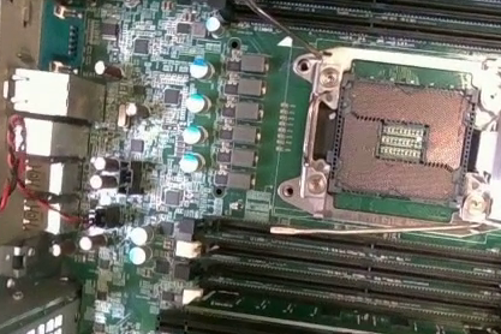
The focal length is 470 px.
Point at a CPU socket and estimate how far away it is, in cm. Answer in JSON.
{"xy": [398, 143], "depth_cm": 20.9}
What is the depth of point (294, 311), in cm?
20.0
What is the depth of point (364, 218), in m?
0.21
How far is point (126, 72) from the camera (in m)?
0.22
